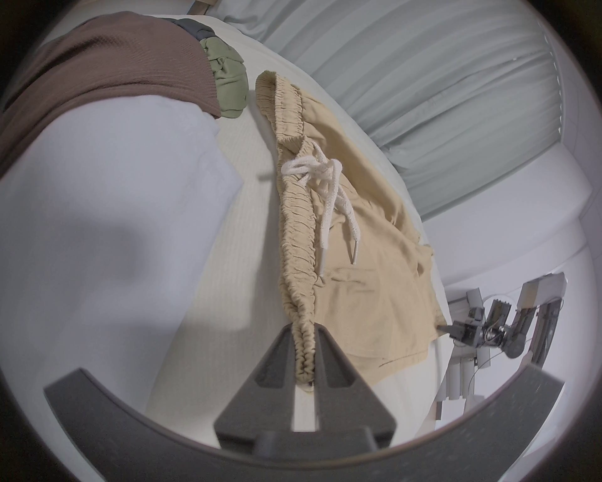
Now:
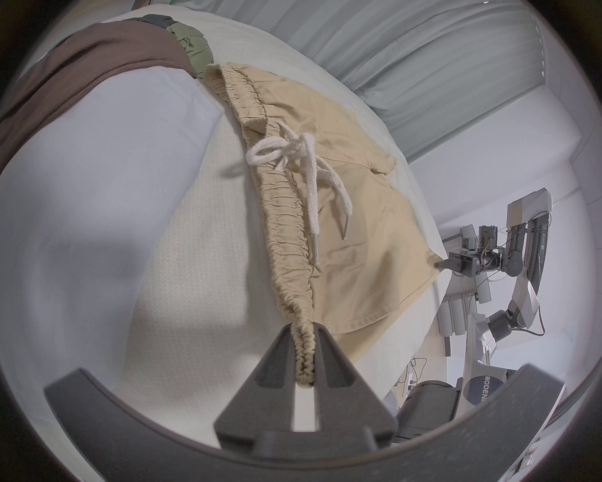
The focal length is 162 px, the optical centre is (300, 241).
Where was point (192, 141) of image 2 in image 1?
[185, 247]
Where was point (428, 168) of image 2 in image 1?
[440, 229]
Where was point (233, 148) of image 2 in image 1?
[249, 244]
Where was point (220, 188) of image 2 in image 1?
[224, 320]
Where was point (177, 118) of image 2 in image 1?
[164, 202]
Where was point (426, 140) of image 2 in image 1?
[442, 200]
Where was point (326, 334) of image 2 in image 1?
on the gripper
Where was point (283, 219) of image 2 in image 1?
moved
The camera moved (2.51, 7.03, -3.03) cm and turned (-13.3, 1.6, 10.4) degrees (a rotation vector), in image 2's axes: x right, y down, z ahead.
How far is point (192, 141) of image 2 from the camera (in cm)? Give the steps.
In image 1: (185, 247)
Lens distortion: too large to triangulate
Estimated depth ≈ 9.3 cm
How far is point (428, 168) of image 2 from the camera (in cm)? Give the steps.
In image 1: (440, 229)
Lens distortion: too large to triangulate
Estimated depth ≈ 158.7 cm
